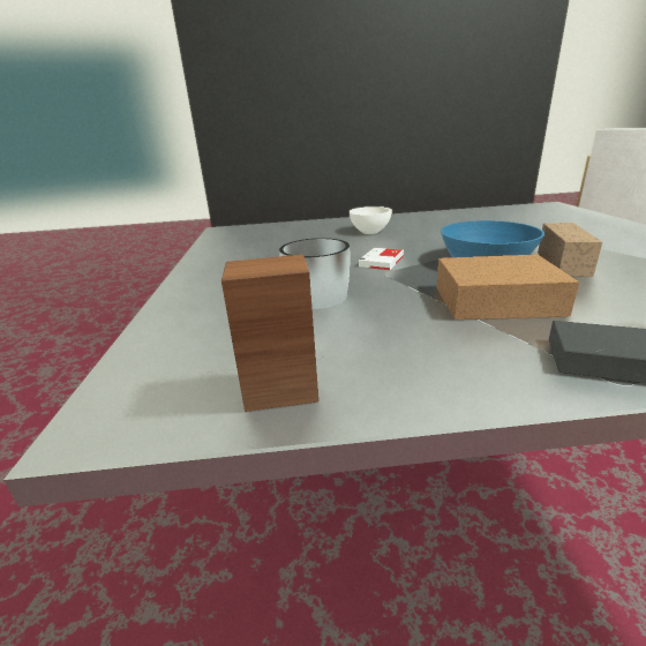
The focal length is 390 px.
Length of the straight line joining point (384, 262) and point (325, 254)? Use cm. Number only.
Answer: 11
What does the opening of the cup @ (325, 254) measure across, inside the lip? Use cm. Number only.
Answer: 7
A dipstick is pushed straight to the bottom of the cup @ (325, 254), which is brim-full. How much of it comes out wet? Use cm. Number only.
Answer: 6
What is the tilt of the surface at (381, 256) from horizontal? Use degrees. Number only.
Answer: 1
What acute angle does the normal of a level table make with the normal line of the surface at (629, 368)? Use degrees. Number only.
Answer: 90
